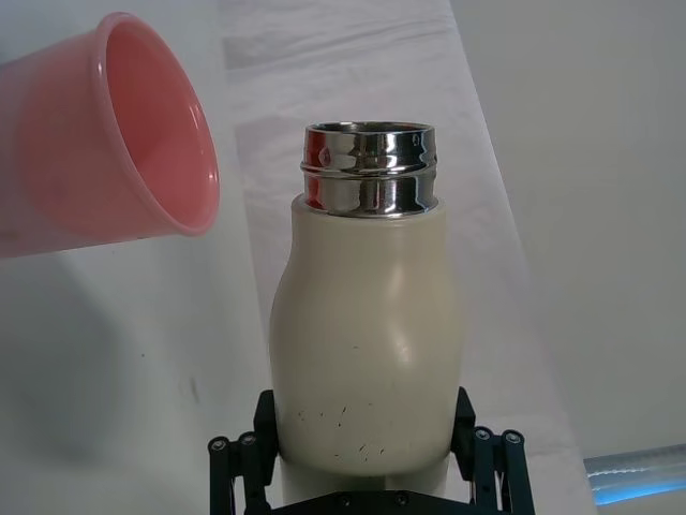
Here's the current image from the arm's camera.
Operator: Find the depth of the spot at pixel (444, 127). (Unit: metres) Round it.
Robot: 0.54 m
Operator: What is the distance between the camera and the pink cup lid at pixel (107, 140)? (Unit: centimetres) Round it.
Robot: 10 cm
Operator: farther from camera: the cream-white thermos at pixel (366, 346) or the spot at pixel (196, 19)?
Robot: the spot at pixel (196, 19)
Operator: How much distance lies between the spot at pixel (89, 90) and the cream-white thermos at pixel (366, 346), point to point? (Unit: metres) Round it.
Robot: 0.10 m
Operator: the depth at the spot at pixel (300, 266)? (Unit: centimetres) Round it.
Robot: 13 cm
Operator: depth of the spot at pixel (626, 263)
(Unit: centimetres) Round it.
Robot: 70 cm
